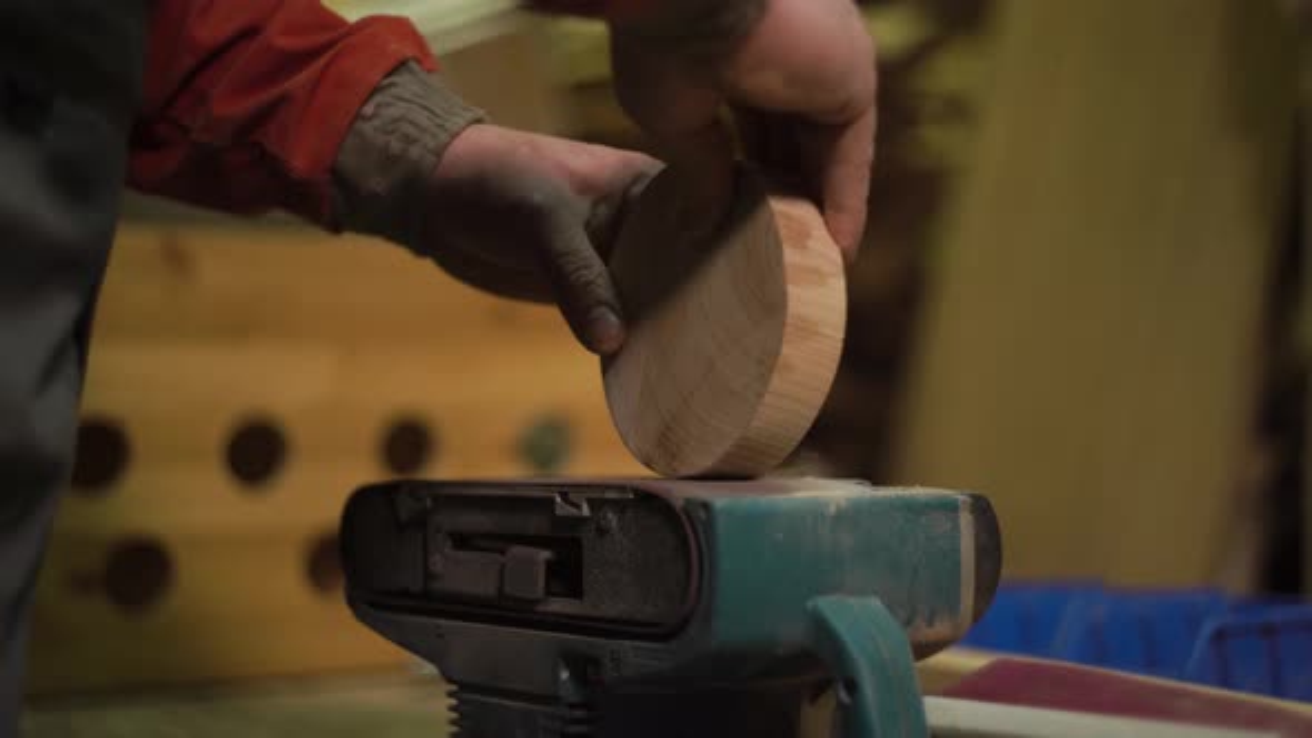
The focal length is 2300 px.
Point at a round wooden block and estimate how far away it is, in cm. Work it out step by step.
Position in the image: (723, 332)
Edge pixels: (694, 474), (754, 176)
Size in pixels = √((754 − 694)² + (474 − 176)²) = 304 px
Actual size ≈ 16.3 cm
Depth = focal length × actual size ÷ size in pixels = 2300 × 16.3 ÷ 304 = 123.3 cm
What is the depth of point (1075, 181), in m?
2.37
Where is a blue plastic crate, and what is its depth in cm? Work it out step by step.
Position in the image: (1139, 630)
Edge pixels: (1055, 643), (1226, 612)
Size in pixels = √((1226 − 1055)² + (643 − 612)²) = 174 px
Actual size ≈ 12.0 cm
Depth = focal length × actual size ÷ size in pixels = 2300 × 12.0 ÷ 174 = 158.6 cm
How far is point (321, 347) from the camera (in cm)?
185.7
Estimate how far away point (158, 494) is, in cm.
176.4
